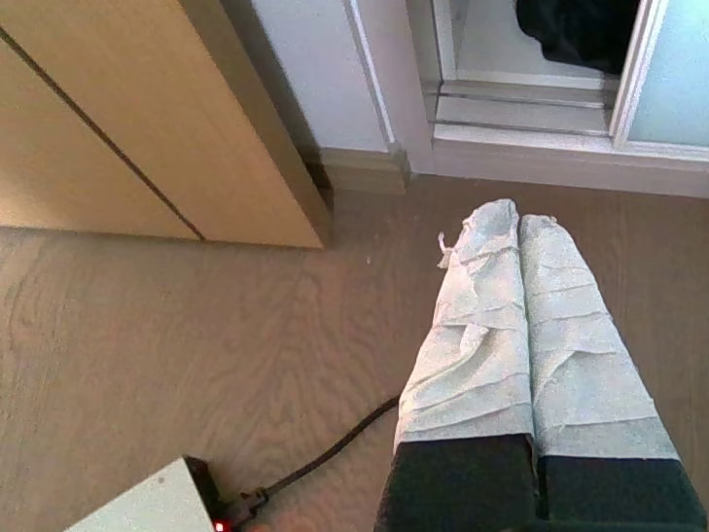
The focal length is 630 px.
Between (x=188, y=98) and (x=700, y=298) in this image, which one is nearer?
(x=188, y=98)

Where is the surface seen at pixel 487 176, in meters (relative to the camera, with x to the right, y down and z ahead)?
(0.174, -0.117, 0.803)

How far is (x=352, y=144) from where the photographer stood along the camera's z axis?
760mm

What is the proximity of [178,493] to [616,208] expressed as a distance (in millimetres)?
597

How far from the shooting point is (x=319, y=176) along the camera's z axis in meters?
0.821

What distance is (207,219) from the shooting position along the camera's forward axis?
0.761m

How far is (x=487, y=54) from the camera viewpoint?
0.790 metres

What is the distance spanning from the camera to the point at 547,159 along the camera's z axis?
74.7cm

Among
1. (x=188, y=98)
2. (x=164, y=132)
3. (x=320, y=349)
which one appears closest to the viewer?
(x=188, y=98)

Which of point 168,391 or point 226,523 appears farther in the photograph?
point 168,391

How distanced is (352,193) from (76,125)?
33.6cm

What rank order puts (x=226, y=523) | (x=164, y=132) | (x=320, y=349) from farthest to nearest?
(x=320, y=349) → (x=226, y=523) → (x=164, y=132)

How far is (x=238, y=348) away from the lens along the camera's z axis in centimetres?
78.8

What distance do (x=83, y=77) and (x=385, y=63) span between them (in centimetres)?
26.8

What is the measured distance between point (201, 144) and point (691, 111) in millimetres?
499

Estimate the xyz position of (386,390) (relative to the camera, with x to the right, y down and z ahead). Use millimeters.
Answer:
(39, 142, 728)

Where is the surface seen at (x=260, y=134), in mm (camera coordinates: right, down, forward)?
(-80, -116, 573)

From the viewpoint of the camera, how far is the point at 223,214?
29.00 inches

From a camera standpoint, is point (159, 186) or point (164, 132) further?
point (159, 186)

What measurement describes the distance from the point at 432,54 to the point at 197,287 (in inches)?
16.02

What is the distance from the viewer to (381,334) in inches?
29.76

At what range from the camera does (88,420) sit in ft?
2.610

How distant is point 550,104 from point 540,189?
0.108 m
